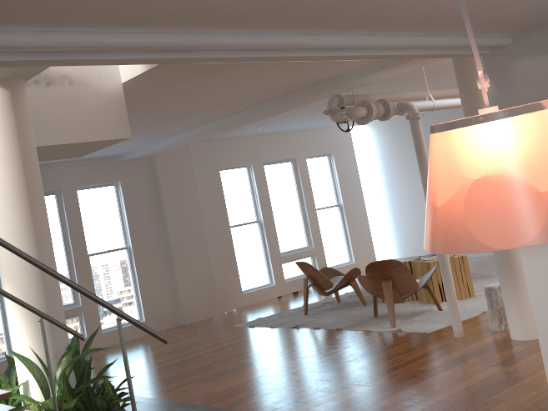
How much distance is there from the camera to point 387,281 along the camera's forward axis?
8305 millimetres

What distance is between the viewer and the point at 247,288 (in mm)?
12500

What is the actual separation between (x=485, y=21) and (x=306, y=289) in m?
6.31

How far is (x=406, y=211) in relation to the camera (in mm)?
14467

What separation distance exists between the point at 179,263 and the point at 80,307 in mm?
1747

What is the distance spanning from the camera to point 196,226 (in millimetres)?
11712

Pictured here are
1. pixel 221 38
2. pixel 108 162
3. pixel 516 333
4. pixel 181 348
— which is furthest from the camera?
pixel 108 162

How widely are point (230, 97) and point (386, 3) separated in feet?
13.8

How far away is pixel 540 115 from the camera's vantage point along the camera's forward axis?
1.35 meters

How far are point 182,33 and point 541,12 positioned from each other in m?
2.34

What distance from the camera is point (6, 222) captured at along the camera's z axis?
4.20 m

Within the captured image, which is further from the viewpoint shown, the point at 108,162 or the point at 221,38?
the point at 108,162

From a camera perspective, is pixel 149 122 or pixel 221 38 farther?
pixel 149 122

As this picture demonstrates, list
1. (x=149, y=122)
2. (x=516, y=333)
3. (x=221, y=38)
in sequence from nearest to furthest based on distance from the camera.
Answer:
(x=221, y=38) → (x=516, y=333) → (x=149, y=122)

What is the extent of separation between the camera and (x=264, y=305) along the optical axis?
12.0 meters

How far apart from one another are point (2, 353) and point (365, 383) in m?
5.58

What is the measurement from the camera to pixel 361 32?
12.9 feet

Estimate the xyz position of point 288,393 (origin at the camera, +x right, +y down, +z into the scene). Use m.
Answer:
(0.11, 1.54, 6.19)

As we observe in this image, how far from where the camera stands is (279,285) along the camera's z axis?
507 inches

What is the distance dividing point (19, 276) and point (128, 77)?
204cm

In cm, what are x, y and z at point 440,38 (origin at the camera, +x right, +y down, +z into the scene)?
(98, -98, 439)

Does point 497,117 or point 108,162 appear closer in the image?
point 497,117

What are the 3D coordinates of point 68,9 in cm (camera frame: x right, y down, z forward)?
(-72, -69, 254)
